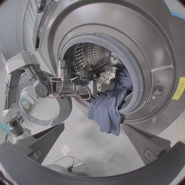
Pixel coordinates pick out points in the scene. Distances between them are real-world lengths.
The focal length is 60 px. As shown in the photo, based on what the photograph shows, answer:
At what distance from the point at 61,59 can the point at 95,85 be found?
0.155m

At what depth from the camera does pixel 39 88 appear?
0.547 ft

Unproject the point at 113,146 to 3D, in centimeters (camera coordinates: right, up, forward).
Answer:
(15.9, -41.4, 37.1)

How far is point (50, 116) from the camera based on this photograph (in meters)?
0.397

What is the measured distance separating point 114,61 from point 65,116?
20.18 inches

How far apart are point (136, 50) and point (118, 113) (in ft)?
0.721

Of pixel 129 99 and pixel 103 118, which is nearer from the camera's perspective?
pixel 129 99

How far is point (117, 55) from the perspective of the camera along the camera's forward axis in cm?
9.7

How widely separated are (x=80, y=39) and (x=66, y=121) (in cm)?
90.4

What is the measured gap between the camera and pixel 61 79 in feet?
0.651

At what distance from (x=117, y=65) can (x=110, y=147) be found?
60.7cm

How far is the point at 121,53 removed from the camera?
91 millimetres

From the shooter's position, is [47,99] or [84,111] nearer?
[47,99]

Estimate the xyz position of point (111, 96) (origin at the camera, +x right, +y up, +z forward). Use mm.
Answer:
(84, -20, 274)

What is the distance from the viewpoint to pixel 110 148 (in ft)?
1.194

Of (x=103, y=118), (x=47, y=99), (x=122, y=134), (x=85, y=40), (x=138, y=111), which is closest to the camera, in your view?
(x=85, y=40)

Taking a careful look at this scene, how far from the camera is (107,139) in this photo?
17.13 inches

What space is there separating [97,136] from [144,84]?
563mm

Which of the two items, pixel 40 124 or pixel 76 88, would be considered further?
pixel 40 124

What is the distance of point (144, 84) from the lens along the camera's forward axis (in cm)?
10.2

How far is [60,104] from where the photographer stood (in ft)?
1.195

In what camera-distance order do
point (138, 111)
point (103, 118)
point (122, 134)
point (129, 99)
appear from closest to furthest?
1. point (138, 111)
2. point (129, 99)
3. point (103, 118)
4. point (122, 134)

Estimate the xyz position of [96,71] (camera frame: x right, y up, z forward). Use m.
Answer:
(0.032, 0.189, 0.540)
